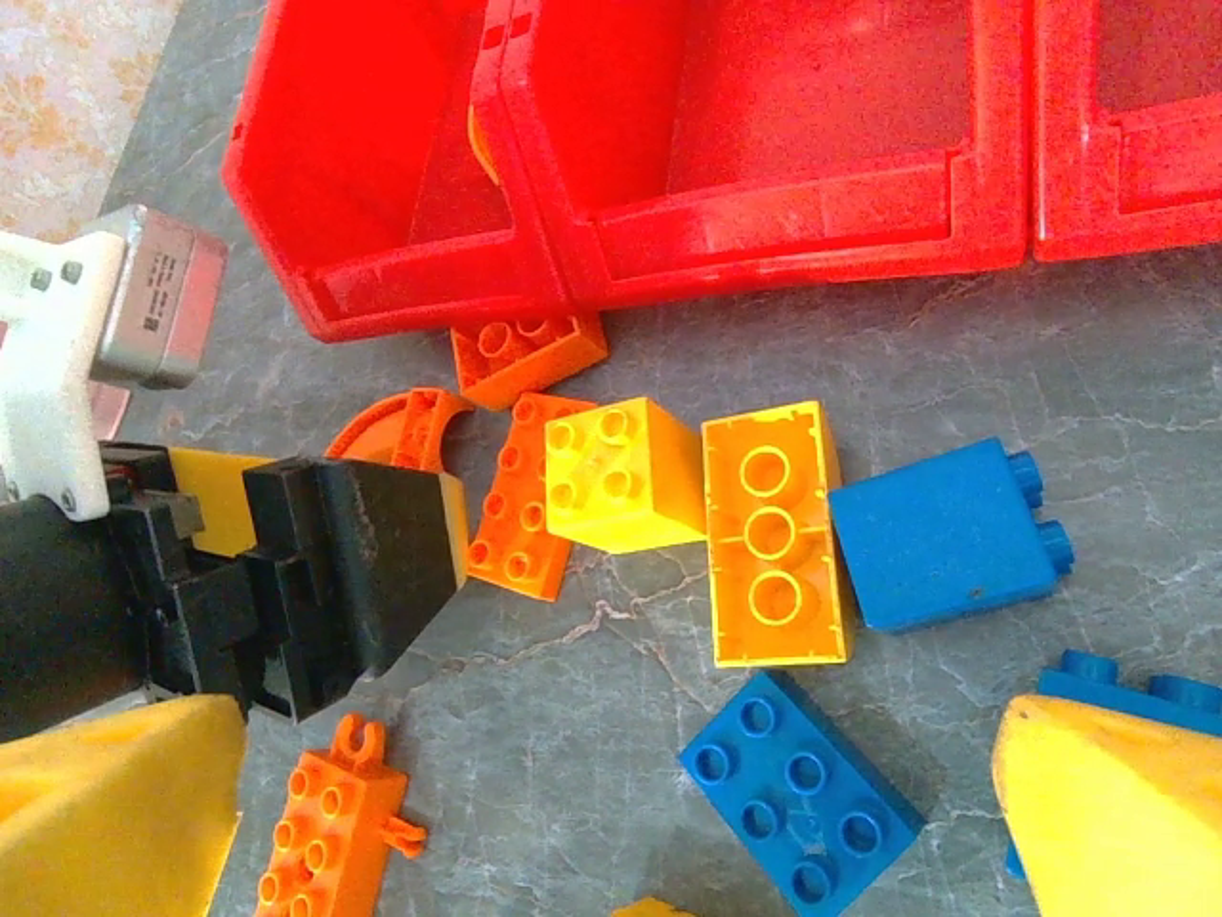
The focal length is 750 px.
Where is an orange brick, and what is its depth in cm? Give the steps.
Location: (335, 822)
Endpoints: (285, 808), (420, 849)
Size in pixels = √((420 − 285)² + (849 − 808)²) = 141 px
Physical size ≈ 4.6 cm
Distance = focal length × physical size ÷ size in pixels = 750 × 4.6 ÷ 141 = 24.5 cm
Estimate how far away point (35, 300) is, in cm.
17.9
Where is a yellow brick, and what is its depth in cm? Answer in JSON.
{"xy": [621, 474], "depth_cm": 19.0}
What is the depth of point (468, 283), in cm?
23.8
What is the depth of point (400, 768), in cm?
24.8
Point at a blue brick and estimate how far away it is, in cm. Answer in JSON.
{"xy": [802, 793], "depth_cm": 16.5}
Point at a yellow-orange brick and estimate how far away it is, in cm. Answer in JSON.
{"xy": [774, 535], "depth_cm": 19.0}
